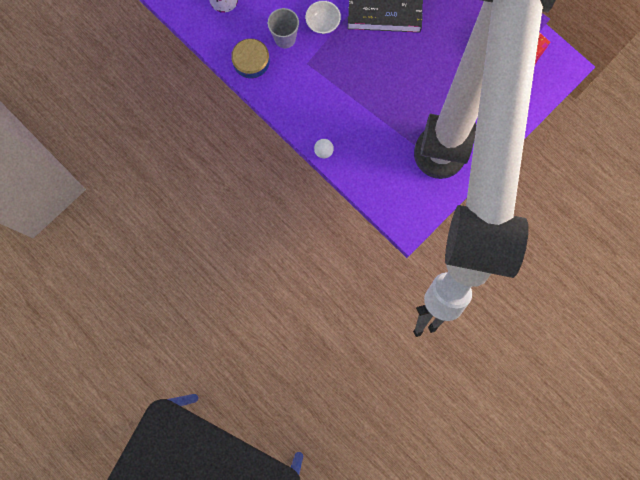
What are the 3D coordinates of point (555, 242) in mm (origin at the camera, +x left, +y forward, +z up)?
(-779, 2323, -8)

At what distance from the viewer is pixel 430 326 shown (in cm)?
122.3

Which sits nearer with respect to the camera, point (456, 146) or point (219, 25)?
point (456, 146)

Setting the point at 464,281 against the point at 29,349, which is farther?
the point at 29,349

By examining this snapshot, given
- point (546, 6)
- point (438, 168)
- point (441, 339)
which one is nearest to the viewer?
point (546, 6)

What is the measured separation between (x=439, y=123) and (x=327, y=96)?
1.044ft

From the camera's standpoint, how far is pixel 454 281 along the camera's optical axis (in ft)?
3.497

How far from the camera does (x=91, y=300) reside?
2297 millimetres

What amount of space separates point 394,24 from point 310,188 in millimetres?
852

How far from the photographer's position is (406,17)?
1.598 m

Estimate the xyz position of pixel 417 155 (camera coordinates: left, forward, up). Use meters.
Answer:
(-0.213, 1.534, 0.185)

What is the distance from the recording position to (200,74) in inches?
95.87

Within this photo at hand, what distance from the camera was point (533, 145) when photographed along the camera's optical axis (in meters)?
2.383

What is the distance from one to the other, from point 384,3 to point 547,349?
1.253 m

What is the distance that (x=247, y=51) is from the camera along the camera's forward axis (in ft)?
5.177

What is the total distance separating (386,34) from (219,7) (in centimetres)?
38.8

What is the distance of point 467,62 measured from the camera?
115.5 cm
